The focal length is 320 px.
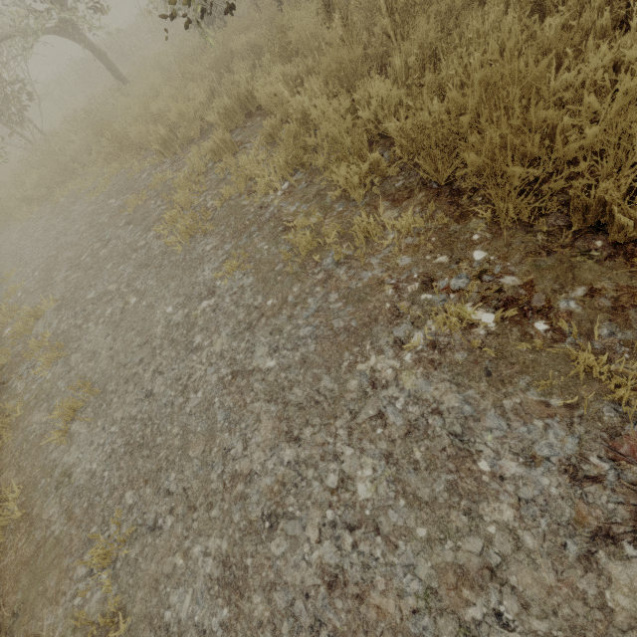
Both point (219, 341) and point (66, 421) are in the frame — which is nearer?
point (219, 341)

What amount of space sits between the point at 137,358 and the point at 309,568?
7.65ft

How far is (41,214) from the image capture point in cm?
819

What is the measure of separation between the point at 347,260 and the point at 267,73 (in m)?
5.29

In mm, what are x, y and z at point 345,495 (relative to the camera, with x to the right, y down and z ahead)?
(135, 873, 1574)

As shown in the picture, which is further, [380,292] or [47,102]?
[47,102]

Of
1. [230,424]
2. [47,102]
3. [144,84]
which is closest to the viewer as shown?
[230,424]

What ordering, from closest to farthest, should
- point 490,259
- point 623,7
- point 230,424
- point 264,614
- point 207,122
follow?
point 264,614 → point 490,259 → point 230,424 → point 623,7 → point 207,122

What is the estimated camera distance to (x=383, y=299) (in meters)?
2.12

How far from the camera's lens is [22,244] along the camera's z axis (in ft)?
24.0

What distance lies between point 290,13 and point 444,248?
6156 mm

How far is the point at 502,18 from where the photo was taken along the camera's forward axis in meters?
2.68

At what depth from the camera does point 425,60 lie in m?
3.09

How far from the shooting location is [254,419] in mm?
2043

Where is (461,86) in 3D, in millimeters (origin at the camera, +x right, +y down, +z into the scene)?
(1225, -1994, 2732)

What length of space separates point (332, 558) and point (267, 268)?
2.15m

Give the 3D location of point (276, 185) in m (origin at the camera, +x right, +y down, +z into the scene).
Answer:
(-0.47, -1.47, 3.53)

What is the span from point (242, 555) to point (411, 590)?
0.85 metres

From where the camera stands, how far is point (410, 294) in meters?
2.05

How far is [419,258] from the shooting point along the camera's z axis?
218 centimetres

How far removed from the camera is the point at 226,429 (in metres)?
2.09

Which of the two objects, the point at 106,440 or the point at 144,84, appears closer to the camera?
the point at 106,440

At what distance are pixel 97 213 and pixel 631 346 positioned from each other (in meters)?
7.61
